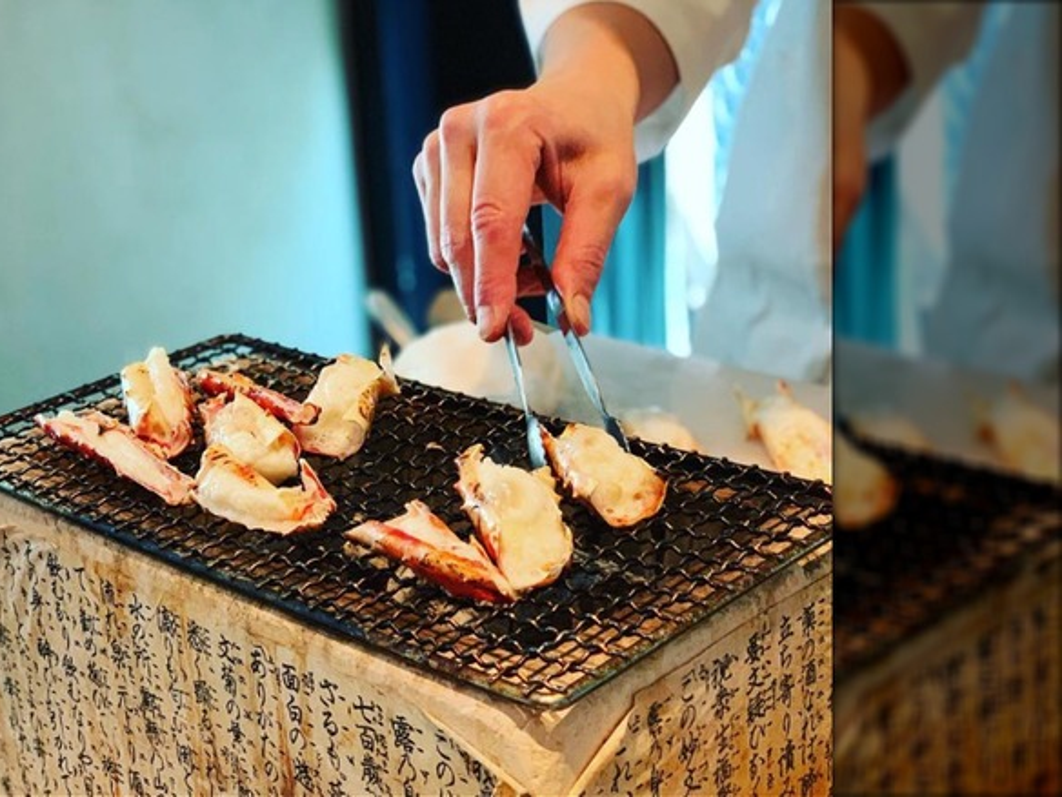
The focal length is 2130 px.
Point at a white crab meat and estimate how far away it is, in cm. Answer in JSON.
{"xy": [435, 554], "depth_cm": 83.6}
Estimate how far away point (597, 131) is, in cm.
85.1
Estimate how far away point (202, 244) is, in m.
0.897
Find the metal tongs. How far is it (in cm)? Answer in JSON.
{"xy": [575, 355], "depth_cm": 87.1}
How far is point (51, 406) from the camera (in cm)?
93.7
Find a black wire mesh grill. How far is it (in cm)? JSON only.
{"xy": [404, 468], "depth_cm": 92.1}
